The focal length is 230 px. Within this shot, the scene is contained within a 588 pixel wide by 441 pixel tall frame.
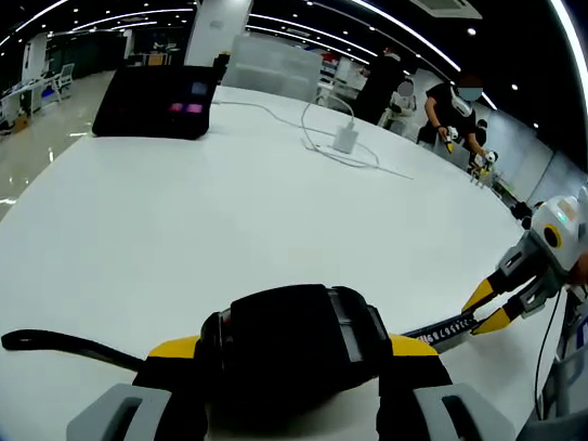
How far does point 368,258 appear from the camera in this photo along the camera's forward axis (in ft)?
0.78

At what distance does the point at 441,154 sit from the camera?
124.0 centimetres

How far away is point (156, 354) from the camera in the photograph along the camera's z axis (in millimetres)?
72

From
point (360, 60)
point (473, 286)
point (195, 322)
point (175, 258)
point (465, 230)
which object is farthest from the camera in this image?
point (360, 60)

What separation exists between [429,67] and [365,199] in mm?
6201

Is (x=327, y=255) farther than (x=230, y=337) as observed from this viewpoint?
Yes

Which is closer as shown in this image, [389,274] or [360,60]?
[389,274]

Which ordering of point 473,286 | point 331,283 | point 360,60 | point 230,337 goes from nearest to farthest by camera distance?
point 230,337 → point 331,283 → point 473,286 → point 360,60

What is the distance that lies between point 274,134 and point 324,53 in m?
6.69

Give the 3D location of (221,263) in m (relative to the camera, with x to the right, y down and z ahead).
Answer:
(-0.061, 0.036, 0.182)

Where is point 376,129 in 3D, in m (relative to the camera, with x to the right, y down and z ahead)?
(0.368, -0.416, 0.932)

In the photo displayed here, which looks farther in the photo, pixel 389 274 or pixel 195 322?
pixel 389 274

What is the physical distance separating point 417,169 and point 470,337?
56.8cm

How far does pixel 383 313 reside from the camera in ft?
0.61

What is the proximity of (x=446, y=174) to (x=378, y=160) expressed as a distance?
1.627ft

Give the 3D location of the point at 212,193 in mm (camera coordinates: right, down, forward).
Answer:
(-93, -32, 250)

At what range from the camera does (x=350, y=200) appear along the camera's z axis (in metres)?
0.32

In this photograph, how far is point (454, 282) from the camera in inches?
9.86

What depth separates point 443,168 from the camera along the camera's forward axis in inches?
34.57

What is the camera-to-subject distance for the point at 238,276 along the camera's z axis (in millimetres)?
177

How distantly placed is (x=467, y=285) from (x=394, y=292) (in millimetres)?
158

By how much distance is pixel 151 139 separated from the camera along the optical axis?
1.052 ft

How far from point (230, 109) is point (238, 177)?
1.155 ft
